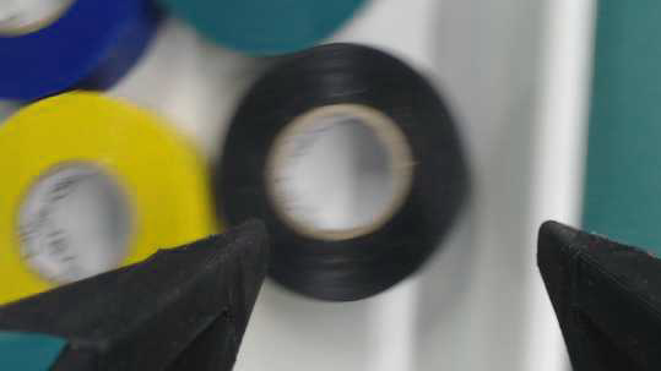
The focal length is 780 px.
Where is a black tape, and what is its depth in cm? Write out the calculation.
Position in the image: (432, 170)
Endpoints: (253, 83), (429, 259)
Size in pixels = sqrt((429 - 253)^2 + (259 - 83)^2) = 249 px
Real size ≈ 6.6 cm
Depth = focal length * real size / size in pixels = 780 * 6.6 / 249 = 20.7 cm
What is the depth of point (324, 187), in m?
0.224
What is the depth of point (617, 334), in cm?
13.1
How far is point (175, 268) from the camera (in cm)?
13.0
